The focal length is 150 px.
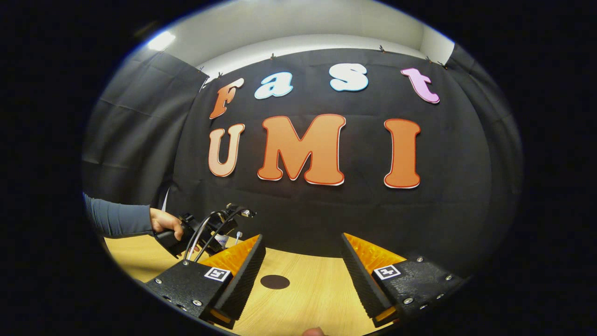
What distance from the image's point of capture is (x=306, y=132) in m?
0.55

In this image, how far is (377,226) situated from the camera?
0.45m

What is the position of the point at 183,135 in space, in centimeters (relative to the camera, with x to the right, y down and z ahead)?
(-82.2, -29.5, 78.1)

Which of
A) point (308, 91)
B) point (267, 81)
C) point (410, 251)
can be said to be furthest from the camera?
point (267, 81)

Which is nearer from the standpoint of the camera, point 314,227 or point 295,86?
point 314,227

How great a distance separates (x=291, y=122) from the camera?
0.58 meters

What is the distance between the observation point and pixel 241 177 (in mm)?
643

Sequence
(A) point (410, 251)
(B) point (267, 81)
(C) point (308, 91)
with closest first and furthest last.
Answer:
1. (A) point (410, 251)
2. (C) point (308, 91)
3. (B) point (267, 81)

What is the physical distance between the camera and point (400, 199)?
1.385ft

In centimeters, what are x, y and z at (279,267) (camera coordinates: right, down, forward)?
(-7.6, 39.6, 44.2)

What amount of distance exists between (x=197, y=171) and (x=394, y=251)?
3.674 ft

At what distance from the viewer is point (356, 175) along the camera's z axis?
480 mm

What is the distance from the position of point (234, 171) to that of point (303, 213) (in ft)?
1.28

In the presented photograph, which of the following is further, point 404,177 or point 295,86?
point 295,86

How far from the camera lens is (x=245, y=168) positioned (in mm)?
640

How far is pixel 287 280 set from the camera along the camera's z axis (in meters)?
0.36

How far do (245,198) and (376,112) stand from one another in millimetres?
672

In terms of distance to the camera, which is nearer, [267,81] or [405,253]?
[405,253]

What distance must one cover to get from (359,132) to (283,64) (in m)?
0.68

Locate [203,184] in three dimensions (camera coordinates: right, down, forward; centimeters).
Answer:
(-56.8, 8.3, 74.3)

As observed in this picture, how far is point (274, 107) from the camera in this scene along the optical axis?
627 mm

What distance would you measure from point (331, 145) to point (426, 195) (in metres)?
0.41

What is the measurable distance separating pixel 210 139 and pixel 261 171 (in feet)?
1.56
